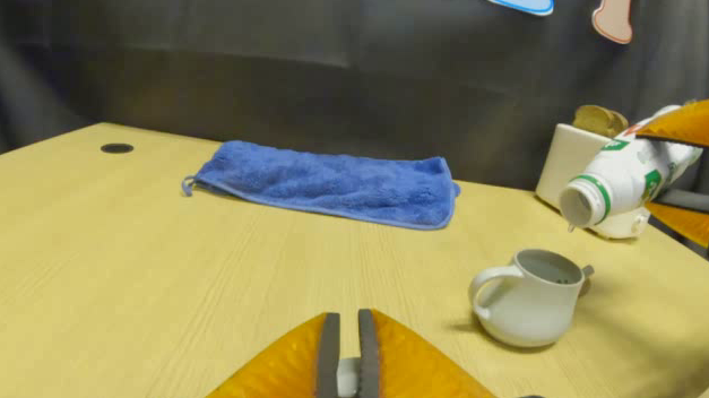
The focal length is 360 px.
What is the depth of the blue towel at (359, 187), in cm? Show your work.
True size ≈ 37.3 cm
Opposite edges: (195, 174), (456, 195)
Size in the image = √((456 - 195)² + (195 - 174)²) = 262 px
Distance = focal length · true size / size in the image = 360 · 37.3 / 262 = 51.3 cm
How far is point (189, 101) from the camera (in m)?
0.66
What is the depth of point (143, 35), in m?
0.59
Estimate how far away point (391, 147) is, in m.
0.68
